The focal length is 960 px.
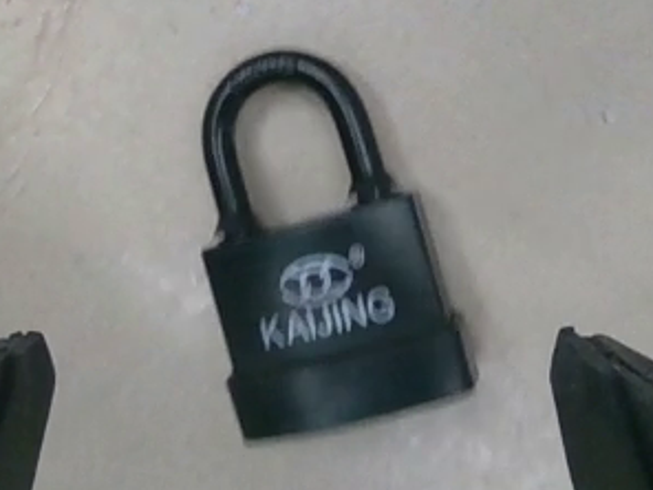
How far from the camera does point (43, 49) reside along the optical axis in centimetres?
25.0

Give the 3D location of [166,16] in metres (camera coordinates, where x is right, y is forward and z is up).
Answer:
(-0.041, 0.241, 0.058)

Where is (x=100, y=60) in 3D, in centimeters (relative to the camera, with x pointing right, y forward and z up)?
(-5.9, 24.7, 4.8)

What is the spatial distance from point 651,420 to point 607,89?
0.417 ft

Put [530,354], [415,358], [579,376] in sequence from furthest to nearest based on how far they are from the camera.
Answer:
[530,354]
[415,358]
[579,376]

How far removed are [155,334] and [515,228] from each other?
9.8 cm

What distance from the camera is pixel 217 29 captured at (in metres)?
0.238

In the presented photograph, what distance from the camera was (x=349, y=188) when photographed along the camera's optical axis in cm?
23.8

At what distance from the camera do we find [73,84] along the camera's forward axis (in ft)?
0.819

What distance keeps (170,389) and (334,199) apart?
0.226 ft

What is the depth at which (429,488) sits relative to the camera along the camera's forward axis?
9.77 inches

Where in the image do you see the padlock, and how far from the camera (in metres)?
(329,299), 0.217 metres

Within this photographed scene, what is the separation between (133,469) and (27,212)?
75mm

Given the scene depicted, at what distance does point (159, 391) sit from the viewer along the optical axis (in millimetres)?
260

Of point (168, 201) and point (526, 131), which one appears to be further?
point (168, 201)

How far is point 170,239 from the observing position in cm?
25.1

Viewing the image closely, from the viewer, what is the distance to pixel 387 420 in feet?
0.811

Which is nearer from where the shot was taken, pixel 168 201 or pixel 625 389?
pixel 625 389
